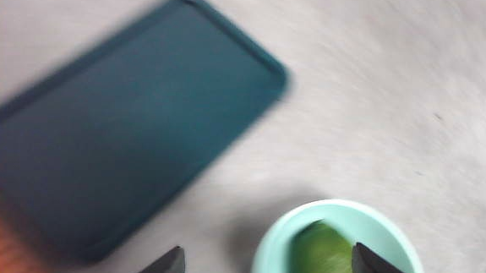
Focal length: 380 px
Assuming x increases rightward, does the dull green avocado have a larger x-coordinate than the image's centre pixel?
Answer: yes
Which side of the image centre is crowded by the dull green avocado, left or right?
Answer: right
